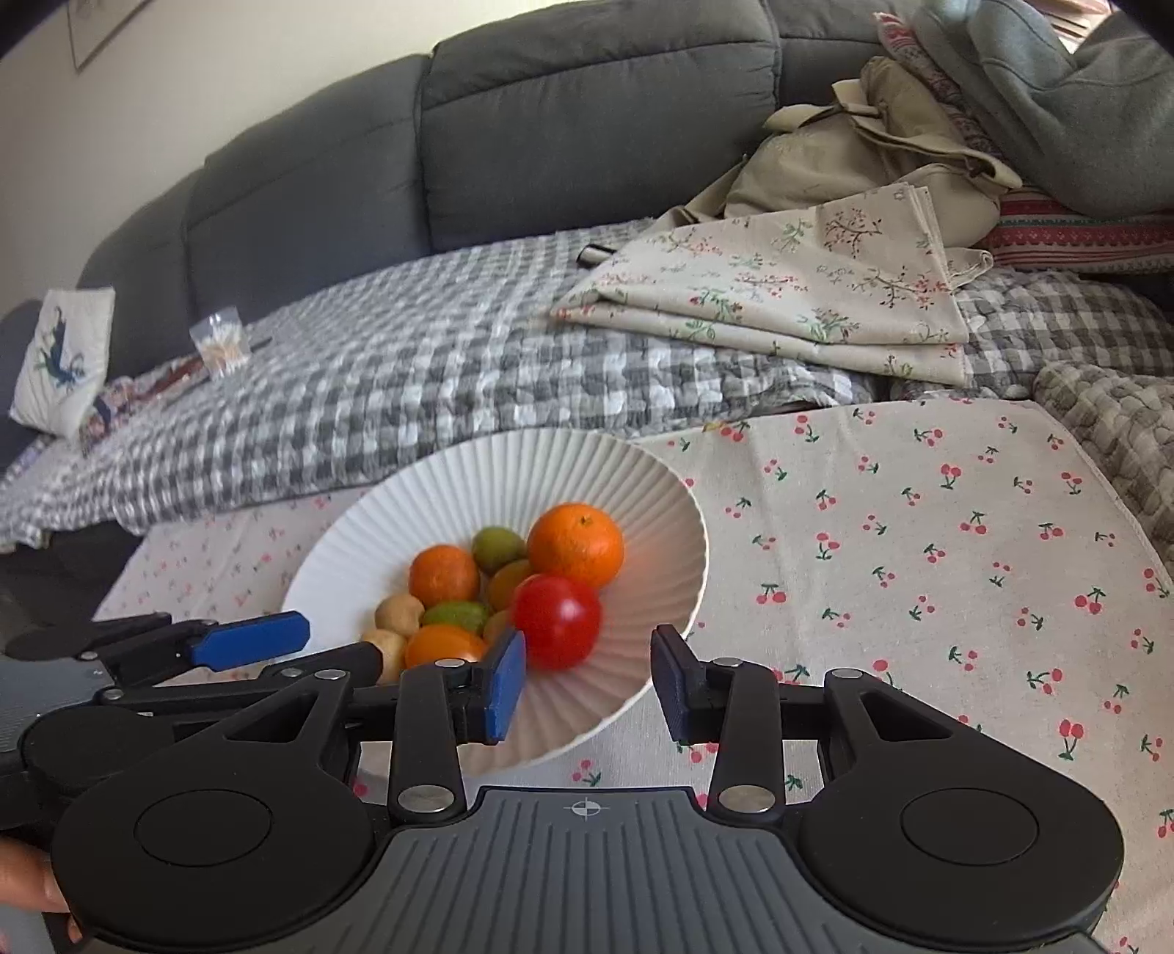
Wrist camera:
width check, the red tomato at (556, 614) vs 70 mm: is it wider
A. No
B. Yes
A.
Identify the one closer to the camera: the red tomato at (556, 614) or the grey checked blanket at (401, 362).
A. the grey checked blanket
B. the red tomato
B.
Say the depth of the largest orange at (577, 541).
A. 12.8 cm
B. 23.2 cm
B.
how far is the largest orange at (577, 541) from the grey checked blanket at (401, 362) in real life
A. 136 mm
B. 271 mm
B.
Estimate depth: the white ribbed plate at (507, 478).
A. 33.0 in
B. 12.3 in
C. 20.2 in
B.
